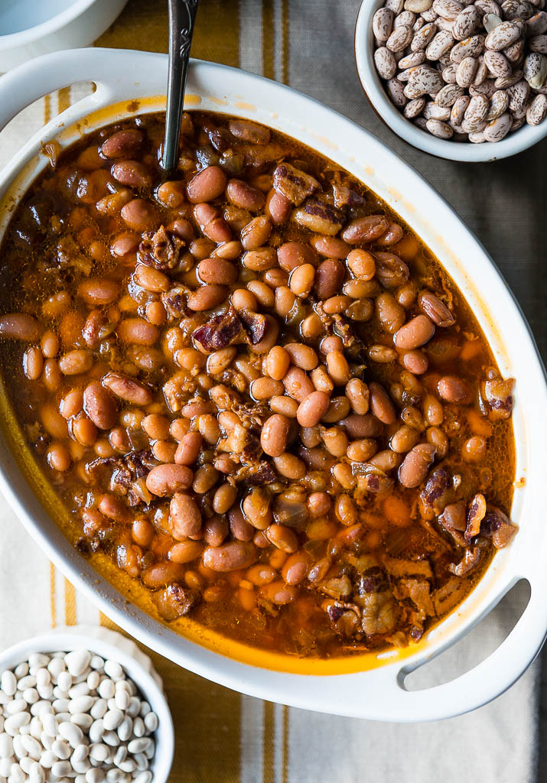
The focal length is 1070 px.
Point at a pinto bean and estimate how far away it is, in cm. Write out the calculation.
Position in the image: (230, 556)
Edge pixels: (203, 560), (257, 552)
Size in pixels = √((257 - 203)² + (560 - 552)²) = 55 px
Actual size ≈ 1.8 cm
Depth = focal length × actual size / size in pixels = 1070 × 1.8 / 55 = 35.0 cm
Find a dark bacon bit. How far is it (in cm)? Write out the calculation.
Position in the image: (434, 494)
Edge pixels: (427, 518), (443, 467)
Size in pixels = √((443 - 427)² + (518 - 467)²) = 53 px
Actual size ≈ 1.8 cm
Depth = focal length × actual size / size in pixels = 1070 × 1.8 / 53 = 36.3 cm
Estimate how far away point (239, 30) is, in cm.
38.5
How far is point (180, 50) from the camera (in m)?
0.334
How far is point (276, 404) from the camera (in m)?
0.351
